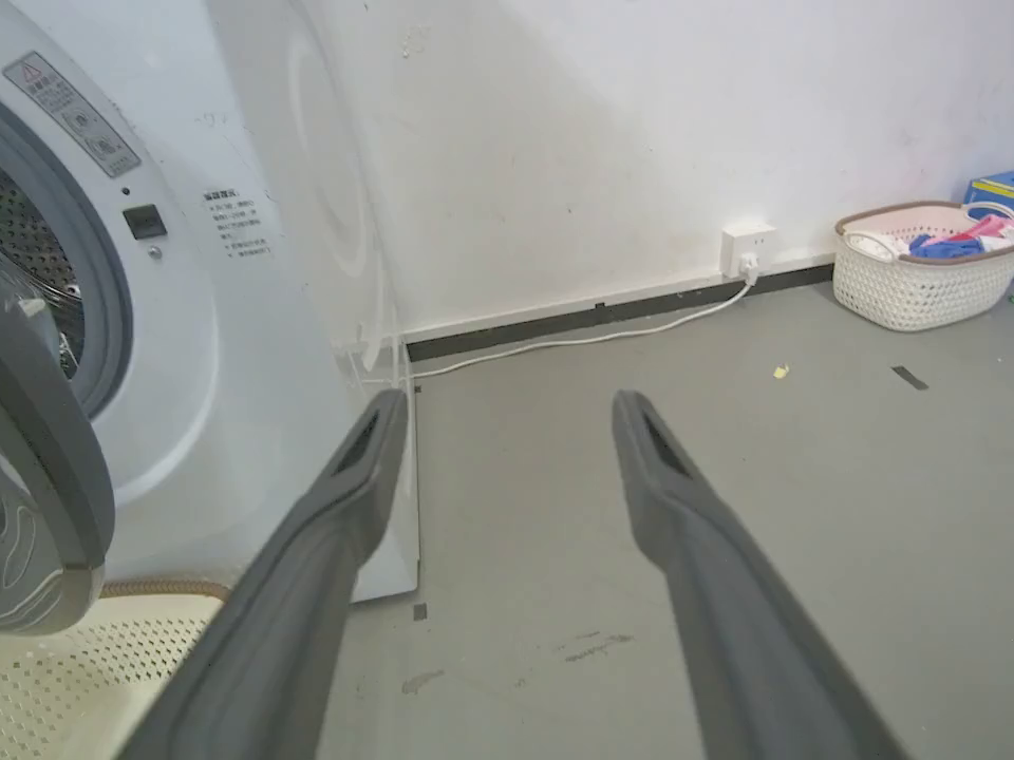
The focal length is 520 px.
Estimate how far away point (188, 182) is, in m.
0.326
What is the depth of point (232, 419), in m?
0.429
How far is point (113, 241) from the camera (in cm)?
35.7
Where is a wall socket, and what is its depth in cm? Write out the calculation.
Pixel: (749, 235)
Endpoints: (720, 250), (777, 250)
Size in pixels = 777 − 720 = 57 px
Actual size ≈ 11.5 cm
Depth = focal length × actual size / size in pixels = 520 × 11.5 / 57 = 104.9 cm
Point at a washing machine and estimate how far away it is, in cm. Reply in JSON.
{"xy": [111, 334], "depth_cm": 39.2}
